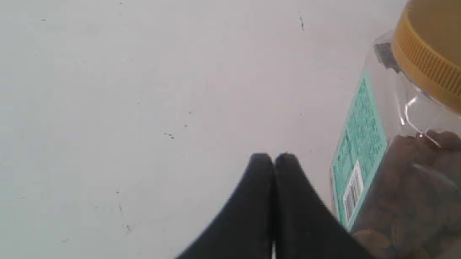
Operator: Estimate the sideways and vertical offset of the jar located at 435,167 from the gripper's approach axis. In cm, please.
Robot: right by 7.3 cm and down by 3.3 cm
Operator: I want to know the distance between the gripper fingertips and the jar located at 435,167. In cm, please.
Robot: 10.0 cm
